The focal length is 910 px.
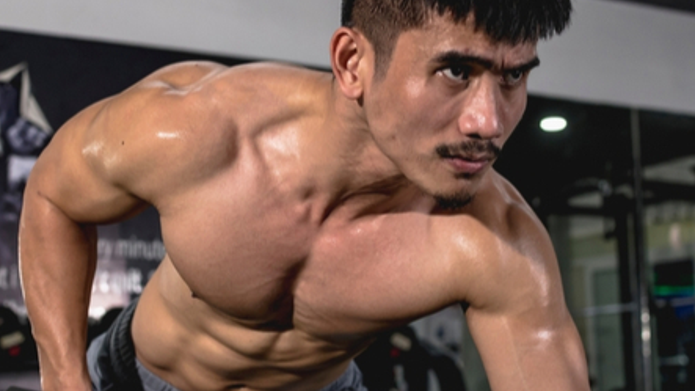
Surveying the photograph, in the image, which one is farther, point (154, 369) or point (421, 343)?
point (421, 343)

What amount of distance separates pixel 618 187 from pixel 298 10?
2.12m

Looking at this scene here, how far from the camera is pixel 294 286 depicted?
1.54m

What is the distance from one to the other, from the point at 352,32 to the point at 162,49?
2.90 metres

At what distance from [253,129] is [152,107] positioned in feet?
0.57

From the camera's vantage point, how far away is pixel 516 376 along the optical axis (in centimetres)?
136

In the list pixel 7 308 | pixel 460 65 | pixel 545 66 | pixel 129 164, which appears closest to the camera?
pixel 460 65

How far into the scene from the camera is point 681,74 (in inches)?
208

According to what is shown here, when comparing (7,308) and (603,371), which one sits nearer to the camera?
(7,308)

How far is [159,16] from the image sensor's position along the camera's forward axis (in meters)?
4.08

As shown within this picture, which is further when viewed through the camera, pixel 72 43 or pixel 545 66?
pixel 545 66

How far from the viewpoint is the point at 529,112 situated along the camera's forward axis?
15.9ft

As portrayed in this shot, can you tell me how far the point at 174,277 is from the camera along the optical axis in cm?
169

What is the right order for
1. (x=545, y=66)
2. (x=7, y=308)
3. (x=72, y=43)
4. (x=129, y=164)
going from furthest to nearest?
(x=545, y=66)
(x=72, y=43)
(x=7, y=308)
(x=129, y=164)

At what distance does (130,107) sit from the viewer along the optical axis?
1541 millimetres

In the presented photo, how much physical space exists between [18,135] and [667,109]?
138 inches

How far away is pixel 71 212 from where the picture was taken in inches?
63.0

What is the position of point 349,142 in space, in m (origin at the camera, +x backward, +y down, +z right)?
(-1.41, -0.08, 0.00)

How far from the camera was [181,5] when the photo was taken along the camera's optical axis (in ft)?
13.5

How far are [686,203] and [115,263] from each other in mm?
3430

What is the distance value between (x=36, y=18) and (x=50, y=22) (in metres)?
0.06

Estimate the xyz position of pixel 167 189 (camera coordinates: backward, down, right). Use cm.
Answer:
(-151, -1, -30)

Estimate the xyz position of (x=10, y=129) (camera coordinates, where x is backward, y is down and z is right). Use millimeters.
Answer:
(-3705, -268, -1374)
